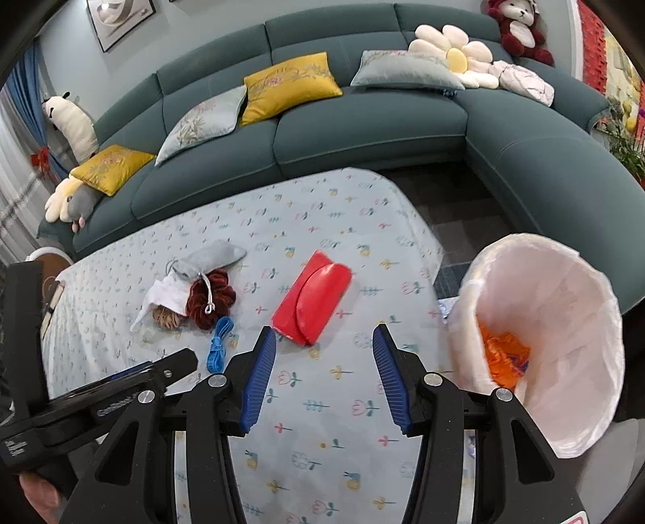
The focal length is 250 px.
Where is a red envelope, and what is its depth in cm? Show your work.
Position in the image: (310, 302)
Edges: (288, 337), (334, 262)
Apparent size = √((334 - 288)² + (337 - 262)²) = 88 px
Physical size ≈ 8.9 cm
Distance from the camera = focal length · physical size / apparent size = 250 · 8.9 / 88 = 25.3 cm
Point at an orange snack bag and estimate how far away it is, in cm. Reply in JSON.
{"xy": [507, 355], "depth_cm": 28.3}
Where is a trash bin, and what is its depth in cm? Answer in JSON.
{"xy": [529, 286], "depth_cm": 27.0}
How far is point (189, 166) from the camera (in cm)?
78.7
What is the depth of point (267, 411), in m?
0.212
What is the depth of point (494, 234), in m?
0.782
